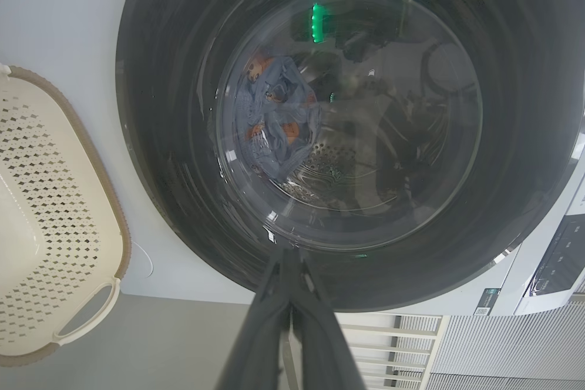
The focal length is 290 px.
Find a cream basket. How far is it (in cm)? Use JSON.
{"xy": [25, 232], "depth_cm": 39.9}
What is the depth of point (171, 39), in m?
0.253
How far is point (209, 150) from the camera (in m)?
0.335
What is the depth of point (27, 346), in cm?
29.6
